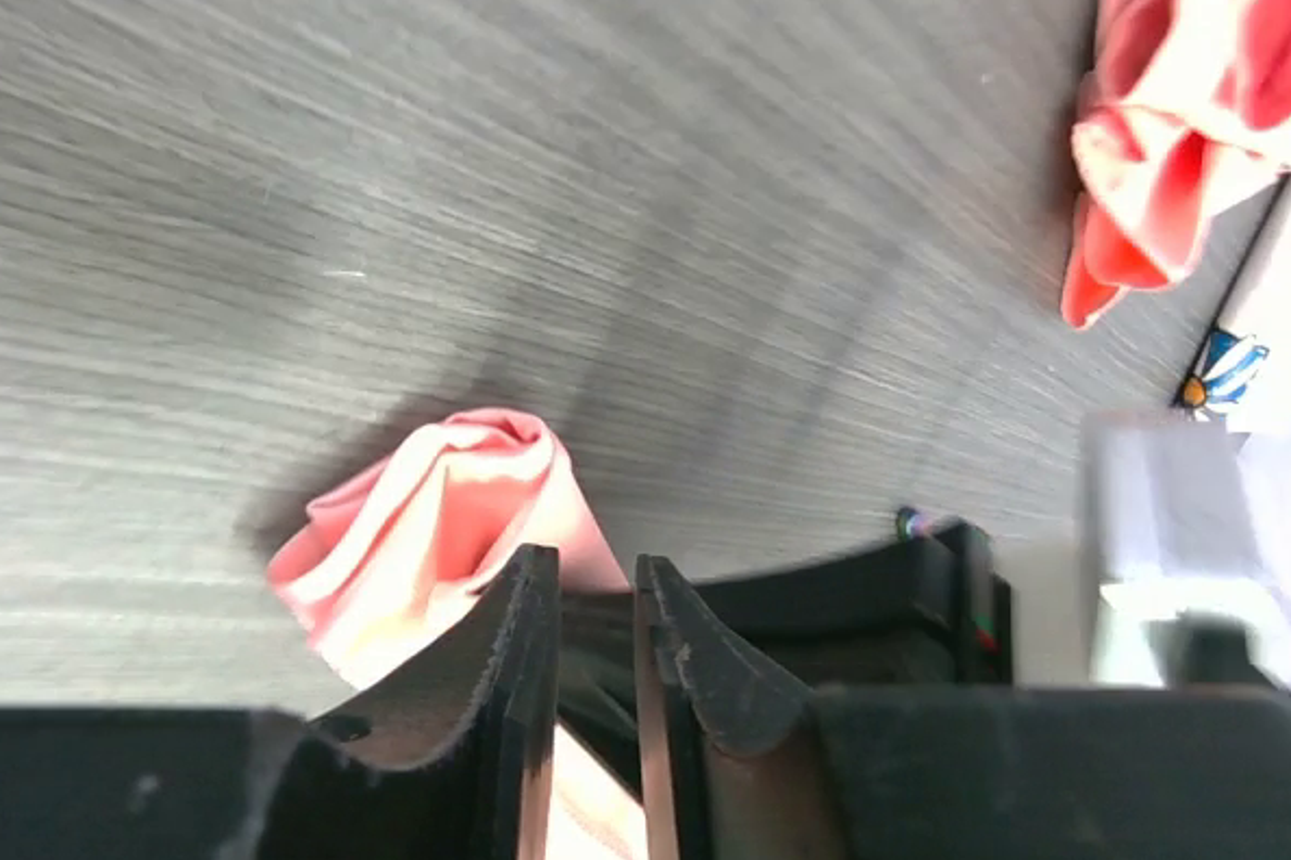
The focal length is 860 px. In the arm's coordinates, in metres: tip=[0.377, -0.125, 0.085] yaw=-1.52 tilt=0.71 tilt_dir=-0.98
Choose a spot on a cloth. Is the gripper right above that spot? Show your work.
Cloth: pixel (1192, 120)
Spot straight below the gripper: (404, 404)
Gap right in the picture ≈ 0.301 m
Gap up in the picture ≈ 0.042 m
Picture right, in the arm's axes = (cos(yaw), sin(yaw)) = (cos(-1.52), sin(-1.52)) = (0.051, -0.999)
Picture up, in the arm's axes = (-sin(yaw), cos(yaw)) = (0.999, 0.051)
Move = gap right × picture right + gap up × picture up = 0.301 × (0.051, -0.999) + 0.042 × (0.999, 0.051) = (0.057, -0.299) m
New position = tip + move = (0.377, -0.125) + (0.057, -0.299) = (0.434, -0.424) m
Length of the move = √(0.057² + (-0.299)²) = 0.304 m
Lined up (within 0.02 m)? 0.304 ≥ 0.02, so no
